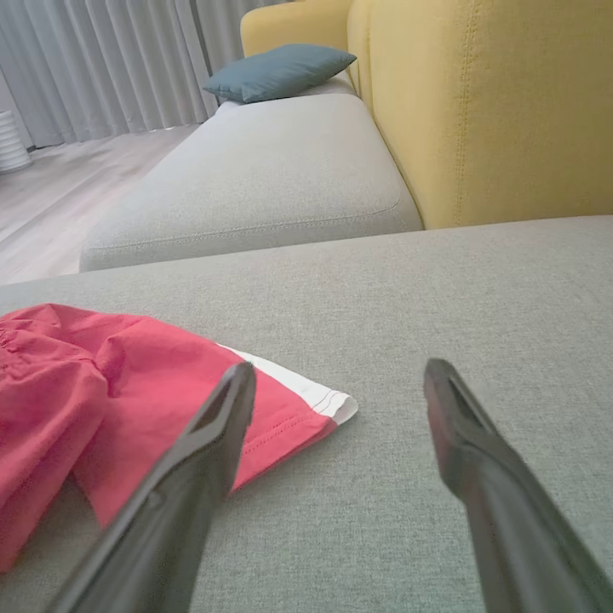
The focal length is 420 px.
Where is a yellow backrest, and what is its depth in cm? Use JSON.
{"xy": [527, 94], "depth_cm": 47.3}
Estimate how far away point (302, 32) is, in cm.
239.8
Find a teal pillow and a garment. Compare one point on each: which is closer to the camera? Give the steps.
Teal pillow: at (289, 69), depth ≈ 152.7 cm
Garment: at (84, 384), depth ≈ 21.3 cm
Compare the depths: 21.3 < 152.7
Closer: garment
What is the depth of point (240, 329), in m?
0.327
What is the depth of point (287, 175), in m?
0.711
